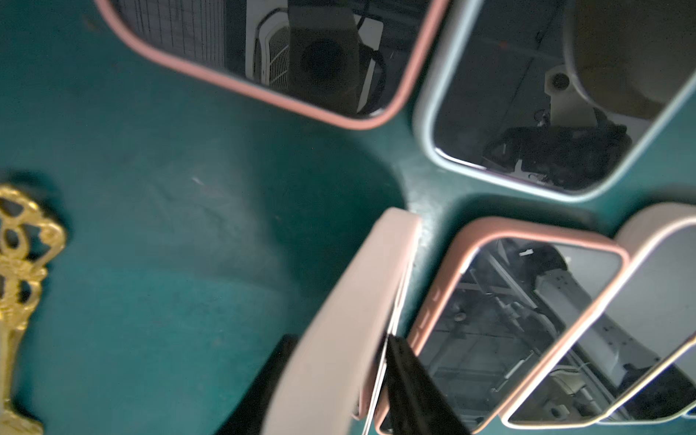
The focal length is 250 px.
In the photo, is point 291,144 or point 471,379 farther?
point 471,379

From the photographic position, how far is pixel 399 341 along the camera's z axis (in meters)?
0.091

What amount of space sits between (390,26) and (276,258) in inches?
3.22

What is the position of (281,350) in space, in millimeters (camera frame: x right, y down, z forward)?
(-22, 41, 84)

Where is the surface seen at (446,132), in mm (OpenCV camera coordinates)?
(30, -24, 75)

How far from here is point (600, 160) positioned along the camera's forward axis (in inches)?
3.28

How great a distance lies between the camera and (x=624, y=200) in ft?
0.328

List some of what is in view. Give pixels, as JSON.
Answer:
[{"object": "pink-cased phone", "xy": [338, 321]}]

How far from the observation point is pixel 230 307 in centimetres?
11.1

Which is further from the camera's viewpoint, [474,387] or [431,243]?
[474,387]

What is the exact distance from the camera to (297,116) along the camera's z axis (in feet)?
0.243

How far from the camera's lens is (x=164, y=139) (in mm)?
74

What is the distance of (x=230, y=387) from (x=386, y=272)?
0.128 meters

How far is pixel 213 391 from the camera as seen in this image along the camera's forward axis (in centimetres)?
14.1

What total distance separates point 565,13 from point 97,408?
257mm

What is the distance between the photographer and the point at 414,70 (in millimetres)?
67

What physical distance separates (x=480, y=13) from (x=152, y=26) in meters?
0.080

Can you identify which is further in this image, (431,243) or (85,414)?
(85,414)
